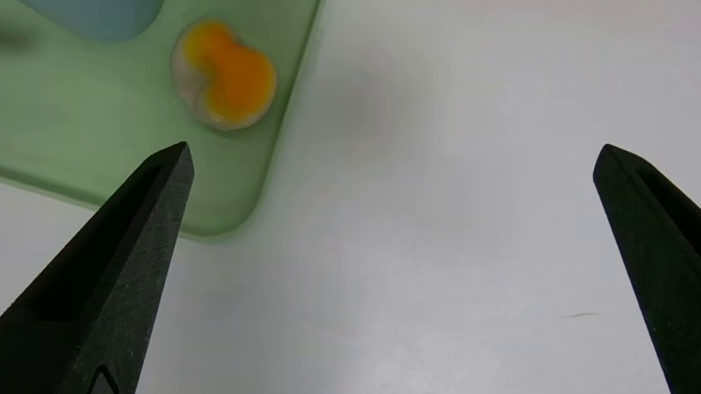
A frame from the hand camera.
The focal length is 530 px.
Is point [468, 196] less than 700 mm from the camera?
Yes

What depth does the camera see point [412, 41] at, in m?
Approximately 0.320 m

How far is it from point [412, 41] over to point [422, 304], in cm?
Approximately 15.9 cm

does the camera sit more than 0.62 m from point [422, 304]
No

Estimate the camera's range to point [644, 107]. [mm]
Approximately 322 mm

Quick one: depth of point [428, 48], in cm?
Approximately 32.0 cm

